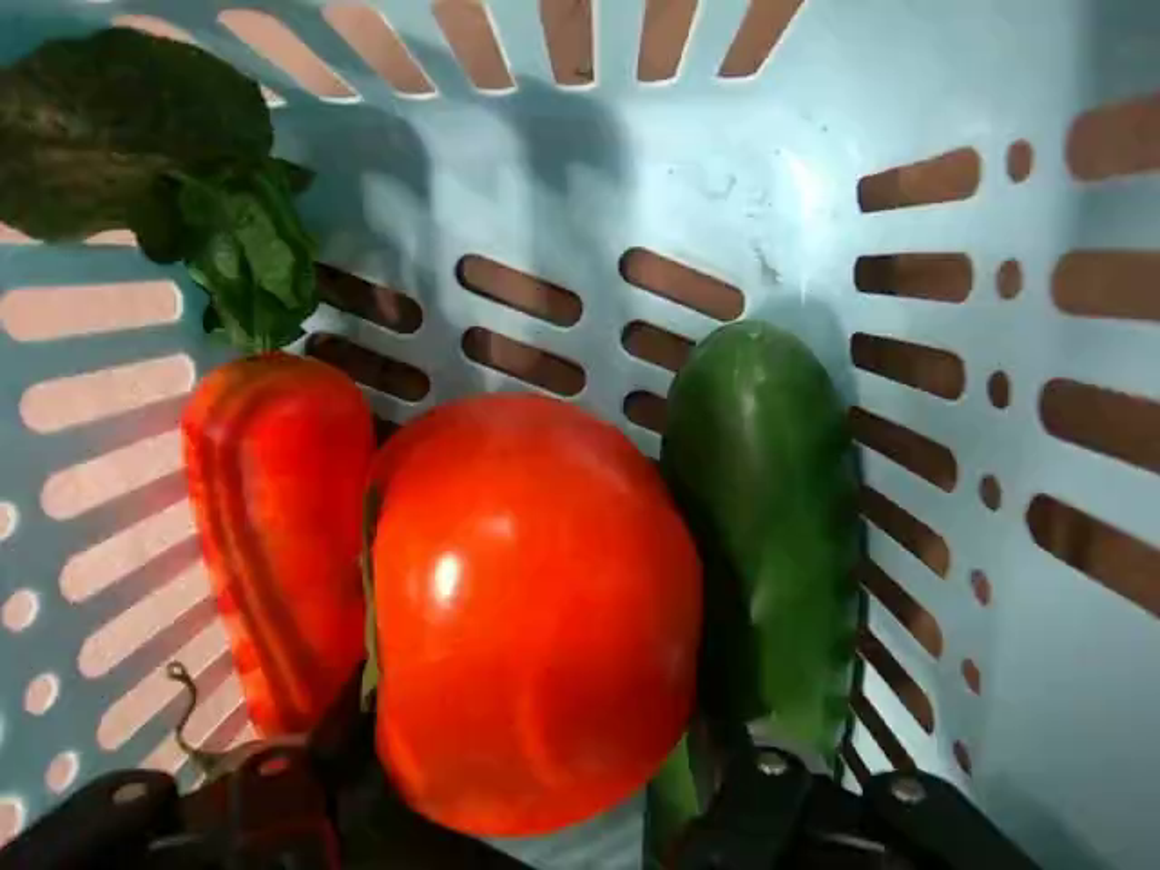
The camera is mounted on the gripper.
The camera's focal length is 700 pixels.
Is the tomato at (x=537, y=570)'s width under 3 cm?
No.
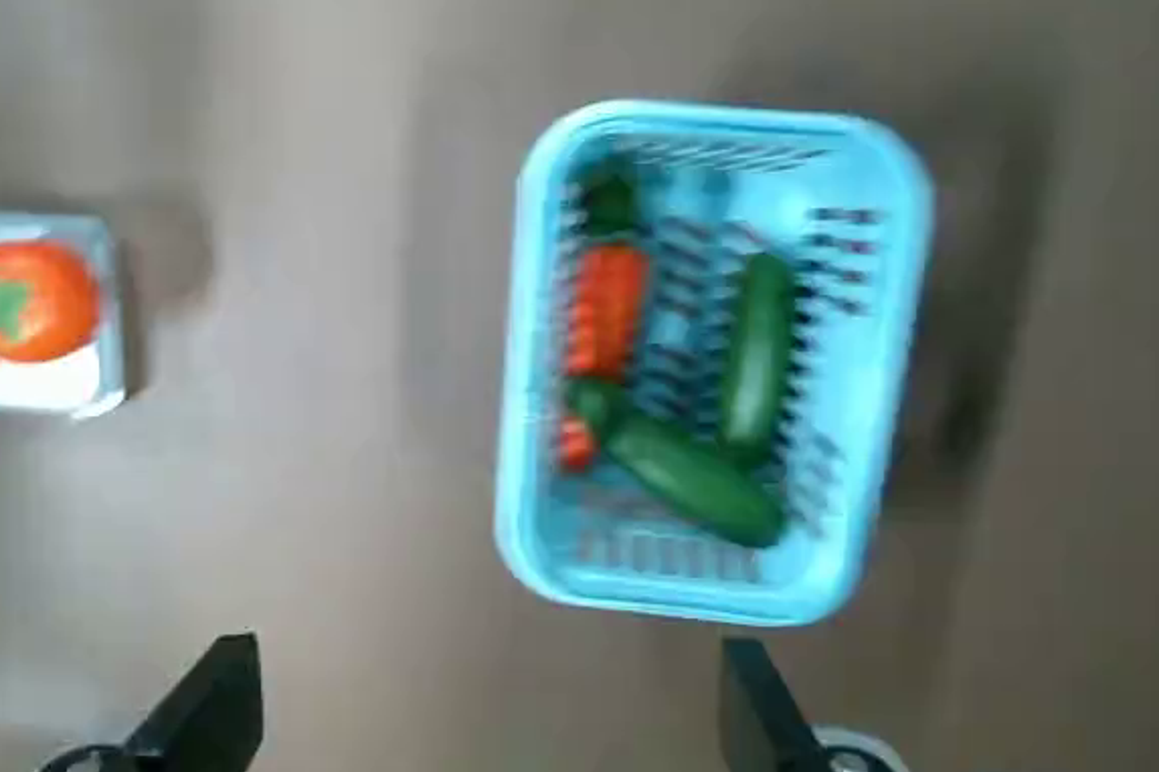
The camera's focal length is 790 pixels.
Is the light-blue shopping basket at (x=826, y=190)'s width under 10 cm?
No.
